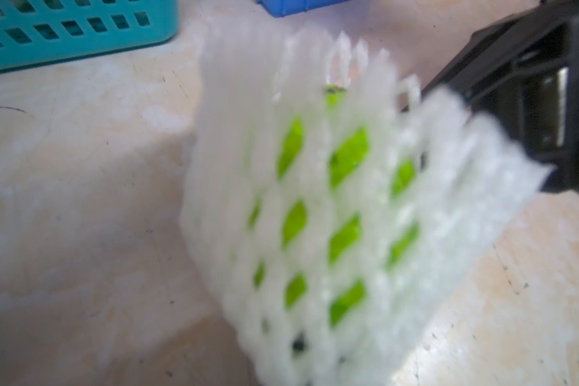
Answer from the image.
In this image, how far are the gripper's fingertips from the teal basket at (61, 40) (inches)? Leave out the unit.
7.2

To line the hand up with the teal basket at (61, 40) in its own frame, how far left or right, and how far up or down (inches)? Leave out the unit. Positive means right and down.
[-5.2, -4.1]

